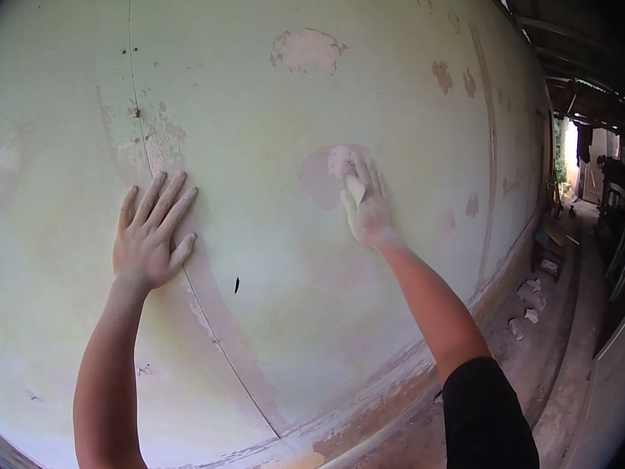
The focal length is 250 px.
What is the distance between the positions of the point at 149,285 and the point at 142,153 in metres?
0.194

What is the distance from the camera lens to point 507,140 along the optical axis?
963mm

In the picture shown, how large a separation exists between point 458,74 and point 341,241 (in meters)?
0.728

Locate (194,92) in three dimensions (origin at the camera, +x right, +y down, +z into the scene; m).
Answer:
(-0.173, -0.216, 0.298)

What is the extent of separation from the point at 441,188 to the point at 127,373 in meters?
0.822

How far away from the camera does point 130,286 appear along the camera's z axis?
0.867 ft

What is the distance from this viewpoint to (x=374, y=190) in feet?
1.585

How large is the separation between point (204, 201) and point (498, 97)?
1351 mm

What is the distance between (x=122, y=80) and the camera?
0.230 meters

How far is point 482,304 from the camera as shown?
52.35 inches

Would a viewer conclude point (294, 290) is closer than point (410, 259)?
No

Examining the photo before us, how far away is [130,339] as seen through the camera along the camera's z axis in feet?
0.758

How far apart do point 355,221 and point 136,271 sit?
1.275 feet

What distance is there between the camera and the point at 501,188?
1001 mm

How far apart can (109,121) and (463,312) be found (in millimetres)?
603

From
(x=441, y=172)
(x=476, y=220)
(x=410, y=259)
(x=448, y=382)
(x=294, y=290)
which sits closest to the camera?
(x=448, y=382)

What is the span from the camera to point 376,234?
1.528ft

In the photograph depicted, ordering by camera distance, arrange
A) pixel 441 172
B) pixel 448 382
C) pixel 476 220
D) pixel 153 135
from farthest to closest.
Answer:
pixel 476 220 → pixel 441 172 → pixel 153 135 → pixel 448 382

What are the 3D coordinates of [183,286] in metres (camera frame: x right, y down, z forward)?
(-0.215, 0.086, 0.368)

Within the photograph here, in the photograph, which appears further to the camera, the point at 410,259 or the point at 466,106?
the point at 466,106

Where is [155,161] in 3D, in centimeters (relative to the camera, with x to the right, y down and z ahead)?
(-22.7, -11.0, 29.9)

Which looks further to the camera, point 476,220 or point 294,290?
point 476,220

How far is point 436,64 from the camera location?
538 millimetres
